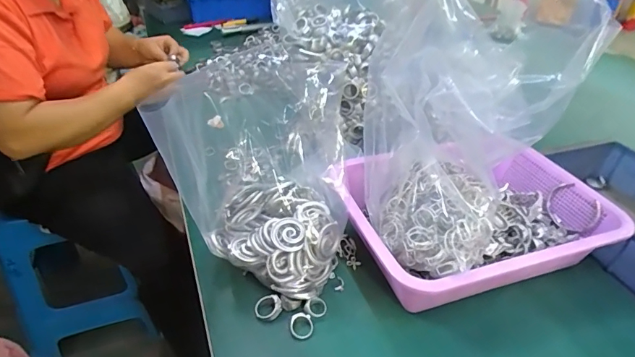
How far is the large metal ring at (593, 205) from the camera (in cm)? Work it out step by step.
Opposite edges: (548, 192), (596, 227)
Physical size ≈ 7.3 cm
Size in the image = √((596 - 548)² + (227 - 192)²) = 59 px
Focal length ≈ 410 px
Distance = focal length × physical size / size in the image = 410 × 7.3 / 59 = 50.7 cm
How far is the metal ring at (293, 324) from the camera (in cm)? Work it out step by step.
Opposite edges: (301, 312), (301, 340)
Physical size ≈ 2.9 cm
Size in the image = 340 - 312 = 28 px
Distance = focal length × physical size / size in the image = 410 × 2.9 / 28 = 42.5 cm
